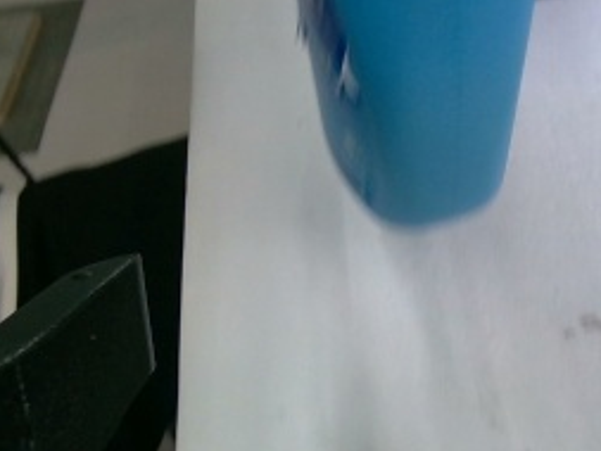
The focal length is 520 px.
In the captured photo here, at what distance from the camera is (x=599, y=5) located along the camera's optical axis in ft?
0.91

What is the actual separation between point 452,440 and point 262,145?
164mm

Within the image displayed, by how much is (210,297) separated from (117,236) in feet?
0.56

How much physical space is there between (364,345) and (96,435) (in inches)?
5.33

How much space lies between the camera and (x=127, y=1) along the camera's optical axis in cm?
150.4

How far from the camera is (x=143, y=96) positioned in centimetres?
126.8

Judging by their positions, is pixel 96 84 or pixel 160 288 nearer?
pixel 160 288

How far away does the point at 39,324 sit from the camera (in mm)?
71

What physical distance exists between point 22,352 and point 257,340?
149 mm

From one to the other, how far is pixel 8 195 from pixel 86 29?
1.24 m

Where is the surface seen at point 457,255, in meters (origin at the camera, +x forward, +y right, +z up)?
(0.213, 0.066, -0.013)

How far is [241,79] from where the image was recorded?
29.6 centimetres

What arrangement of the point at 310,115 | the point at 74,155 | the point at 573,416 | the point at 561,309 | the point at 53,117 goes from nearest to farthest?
the point at 573,416 < the point at 561,309 < the point at 310,115 < the point at 74,155 < the point at 53,117

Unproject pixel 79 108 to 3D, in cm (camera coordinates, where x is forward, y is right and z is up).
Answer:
(128.1, -52.1, 27.8)

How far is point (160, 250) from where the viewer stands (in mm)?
374

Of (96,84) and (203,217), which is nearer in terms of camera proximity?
(203,217)

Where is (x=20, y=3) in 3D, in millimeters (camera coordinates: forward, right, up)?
(1590, -810, 645)

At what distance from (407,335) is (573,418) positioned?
65 millimetres

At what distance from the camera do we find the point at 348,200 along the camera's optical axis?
0.24 m

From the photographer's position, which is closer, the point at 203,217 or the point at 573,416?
the point at 573,416

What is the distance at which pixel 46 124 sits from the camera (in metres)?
1.27

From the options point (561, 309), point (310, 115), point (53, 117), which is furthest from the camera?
point (53, 117)

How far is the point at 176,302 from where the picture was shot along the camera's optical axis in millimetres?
367
